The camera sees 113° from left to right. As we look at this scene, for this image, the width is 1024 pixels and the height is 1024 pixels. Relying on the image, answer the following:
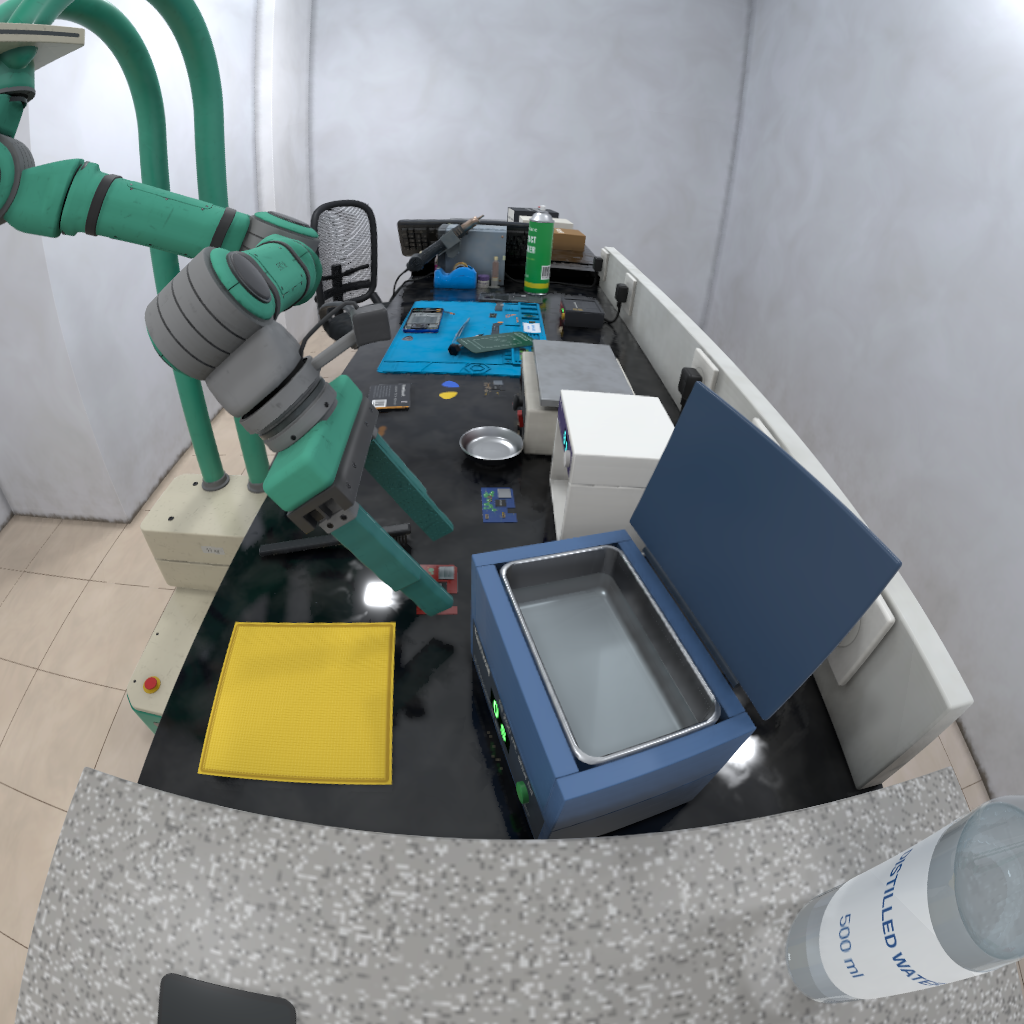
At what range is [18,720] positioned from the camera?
94.6 centimetres

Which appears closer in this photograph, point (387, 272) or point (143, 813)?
point (143, 813)

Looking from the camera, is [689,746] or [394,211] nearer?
[689,746]

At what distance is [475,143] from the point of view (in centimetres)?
270.1

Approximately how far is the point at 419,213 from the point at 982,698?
3.772 m

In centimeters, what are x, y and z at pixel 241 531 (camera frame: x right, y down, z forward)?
(-61.0, 4.4, 106.7)

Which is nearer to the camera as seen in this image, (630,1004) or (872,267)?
(630,1004)

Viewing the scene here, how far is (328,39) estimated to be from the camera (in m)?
2.168

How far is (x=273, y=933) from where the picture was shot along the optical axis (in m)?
0.174

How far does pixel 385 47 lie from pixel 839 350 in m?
3.120

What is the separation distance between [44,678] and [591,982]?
68.67 inches

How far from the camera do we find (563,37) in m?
2.241

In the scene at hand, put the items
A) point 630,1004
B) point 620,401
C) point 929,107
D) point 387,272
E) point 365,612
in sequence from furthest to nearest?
point 387,272 > point 929,107 > point 620,401 > point 365,612 > point 630,1004

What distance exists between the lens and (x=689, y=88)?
241.4cm

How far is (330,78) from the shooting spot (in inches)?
92.44

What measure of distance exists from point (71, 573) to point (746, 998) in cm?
213.1

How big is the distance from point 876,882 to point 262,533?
1.889 feet

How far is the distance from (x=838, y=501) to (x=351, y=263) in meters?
2.489

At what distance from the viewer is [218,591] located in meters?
0.444

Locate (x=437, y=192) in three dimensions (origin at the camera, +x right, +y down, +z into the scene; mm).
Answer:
(-480, -2057, 2901)

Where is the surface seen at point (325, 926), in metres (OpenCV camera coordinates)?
(-0.089, 0.198, 0.182)

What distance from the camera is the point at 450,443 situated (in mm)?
673

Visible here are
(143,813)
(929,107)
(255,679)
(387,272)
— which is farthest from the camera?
(387,272)
